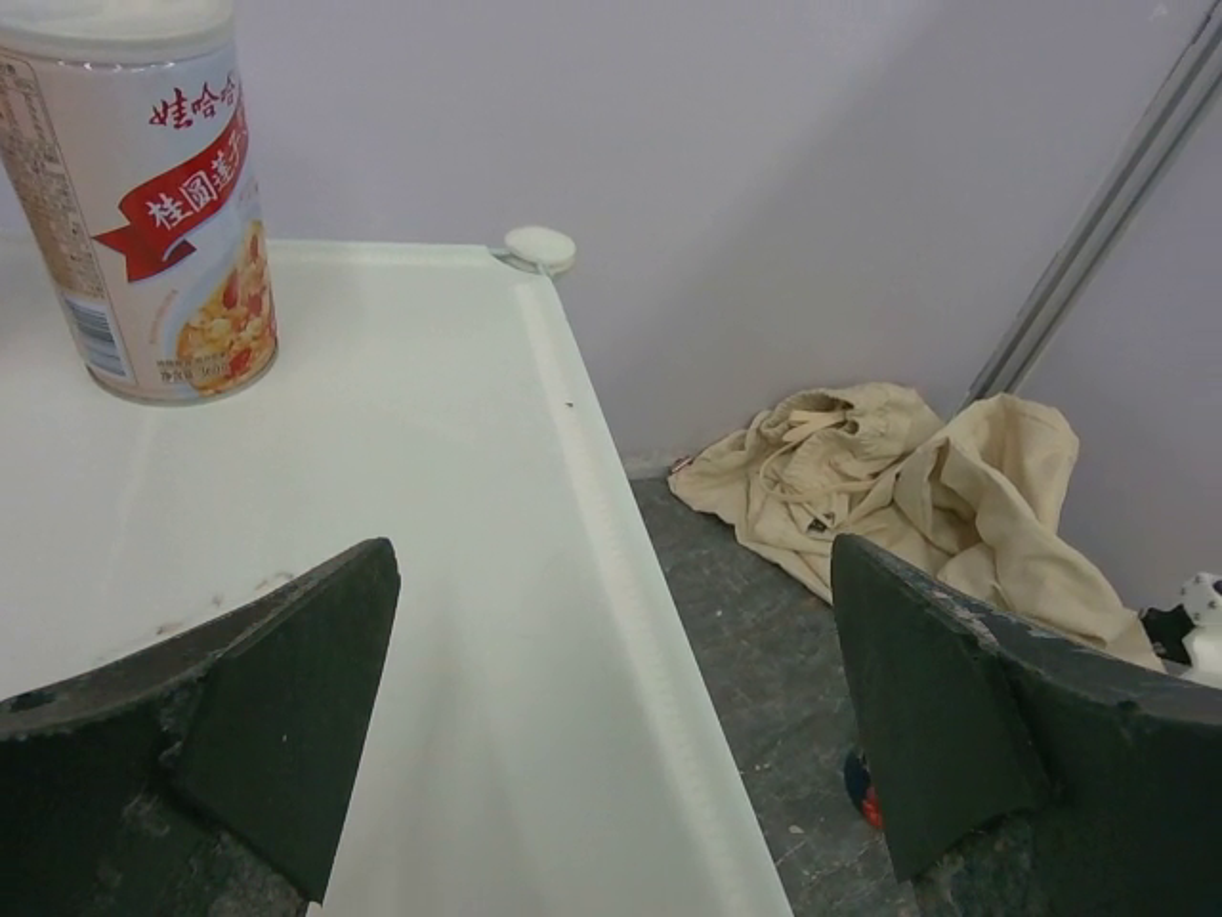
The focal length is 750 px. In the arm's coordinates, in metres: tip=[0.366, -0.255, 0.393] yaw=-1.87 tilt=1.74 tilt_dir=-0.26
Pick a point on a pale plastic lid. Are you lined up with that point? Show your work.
Pale plastic lid: at (86, 39)
Where the gripper would land, going straight down: (555, 734)
Error right in the picture: about -0.140 m
Error up in the picture: about 0.102 m
Picture right, in the arm's axes = (cos(yaw), sin(yaw)) = (cos(-1.87), sin(-1.87)) = (-0.295, -0.956)
Picture up, in the arm's axes = (-sin(yaw), cos(yaw)) = (0.956, -0.295)
Move = error right * picture right + error up * picture up = -0.140 * (-0.295, -0.956) + 0.102 * (0.956, -0.295) = (0.139, 0.104) m
New position = tip + move = (0.366, -0.255) + (0.139, 0.104) = (0.505, -0.151) m
Length of the move = sqrt(0.139^2 + 0.104^2) = 0.174 m
Lined up (within 0.02 m)? 0.174 >= 0.02, so no
